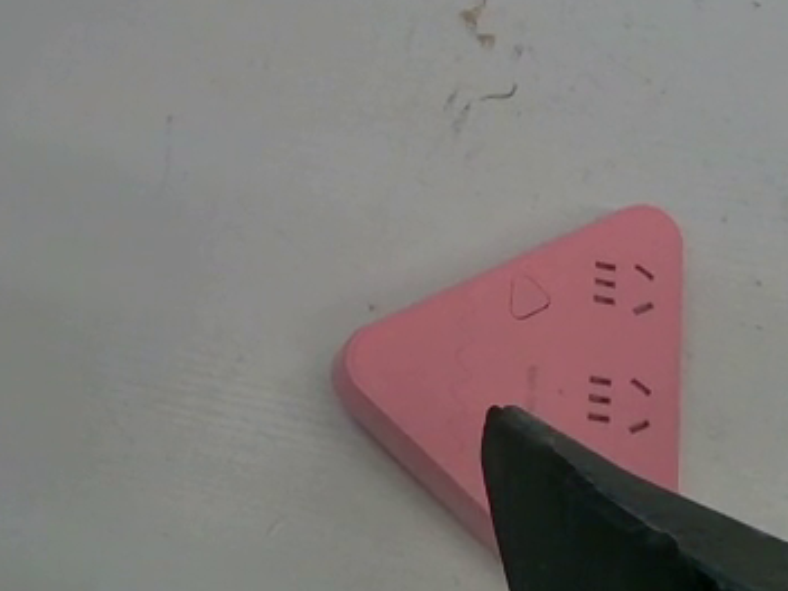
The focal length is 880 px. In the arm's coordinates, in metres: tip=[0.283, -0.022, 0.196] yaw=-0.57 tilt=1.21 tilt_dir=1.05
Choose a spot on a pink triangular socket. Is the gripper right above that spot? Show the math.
Pink triangular socket: at (567, 330)
Going straight down, the gripper lands at: (313, 523)
Gap right in the picture: about 0.090 m
Gap up in the picture: about 0.059 m
Picture right, in the arm's axes = (cos(yaw), sin(yaw)) = (cos(-0.57), sin(-0.57)) = (0.842, -0.540)
Picture up, in the arm's axes = (-sin(yaw), cos(yaw)) = (0.540, 0.842)
Move = gap right * picture right + gap up * picture up = 0.090 * (0.842, -0.540) + 0.059 * (0.540, 0.842) = (0.108, 0.001) m
Goal = tip + move = (0.283, -0.022) + (0.108, 0.001) = (0.391, -0.021) m
Length of the move = sqrt(0.108^2 + 0.001^2) = 0.108 m
Lined up (within 0.02 m)? 0.108 >= 0.02, so no
